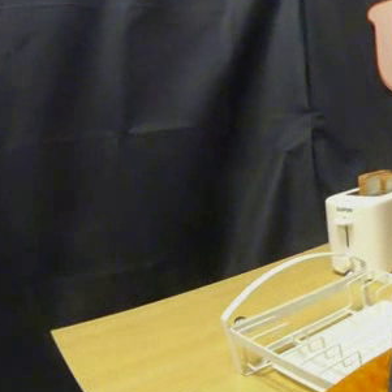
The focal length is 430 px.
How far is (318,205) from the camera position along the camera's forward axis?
116.1 centimetres

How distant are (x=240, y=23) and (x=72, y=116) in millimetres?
533

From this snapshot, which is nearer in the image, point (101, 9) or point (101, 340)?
point (101, 340)

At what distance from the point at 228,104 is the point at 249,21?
281 millimetres

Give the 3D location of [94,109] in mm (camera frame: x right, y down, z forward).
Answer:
(-267, -222, 1018)

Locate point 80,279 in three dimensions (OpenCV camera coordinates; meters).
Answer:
(-0.316, 0.229, 1.047)

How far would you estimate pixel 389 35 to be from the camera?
890 millimetres

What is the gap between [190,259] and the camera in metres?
1.116

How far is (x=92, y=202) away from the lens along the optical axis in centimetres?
103.7

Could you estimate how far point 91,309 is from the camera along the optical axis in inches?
41.85

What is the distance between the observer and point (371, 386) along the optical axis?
10.0cm

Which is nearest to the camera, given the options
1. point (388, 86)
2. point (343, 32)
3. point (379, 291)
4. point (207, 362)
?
point (207, 362)

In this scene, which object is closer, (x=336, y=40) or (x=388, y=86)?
(x=388, y=86)

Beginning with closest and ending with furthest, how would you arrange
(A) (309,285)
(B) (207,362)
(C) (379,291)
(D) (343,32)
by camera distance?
1. (B) (207,362)
2. (C) (379,291)
3. (A) (309,285)
4. (D) (343,32)

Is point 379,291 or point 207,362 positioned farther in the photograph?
point 379,291

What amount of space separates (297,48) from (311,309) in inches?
34.87

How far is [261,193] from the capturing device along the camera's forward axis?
114.1cm

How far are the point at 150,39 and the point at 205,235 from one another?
58.2 centimetres

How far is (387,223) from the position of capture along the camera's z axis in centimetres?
62.5

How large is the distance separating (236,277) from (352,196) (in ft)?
0.884

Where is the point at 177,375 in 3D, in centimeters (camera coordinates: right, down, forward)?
(-4.7, 24.2, 48.8)

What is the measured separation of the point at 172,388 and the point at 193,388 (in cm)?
2.7

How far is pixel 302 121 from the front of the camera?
3.789 ft
